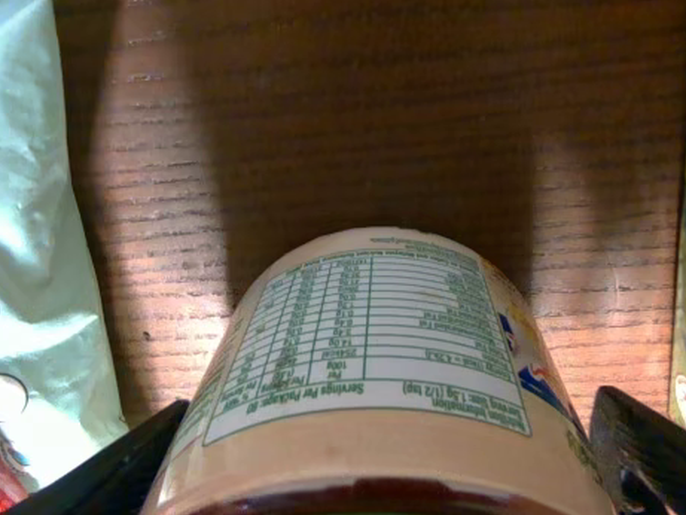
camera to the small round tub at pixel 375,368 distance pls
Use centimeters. 5.7 cm
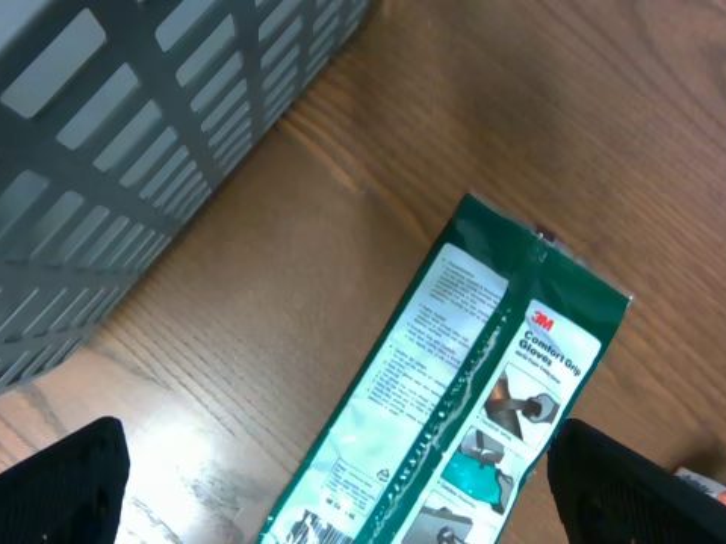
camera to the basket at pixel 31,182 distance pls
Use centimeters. 11.9 cm
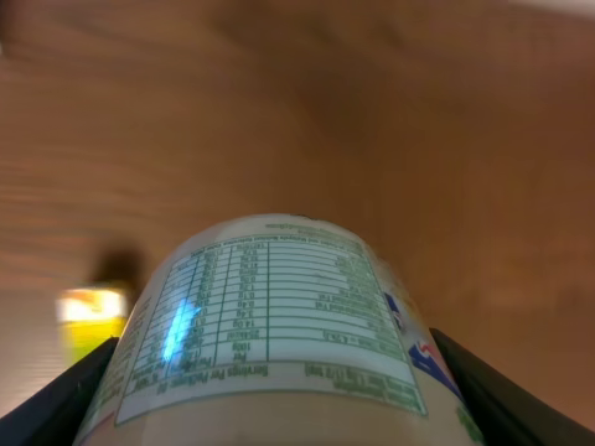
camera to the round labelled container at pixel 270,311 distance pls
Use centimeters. 7.0 cm
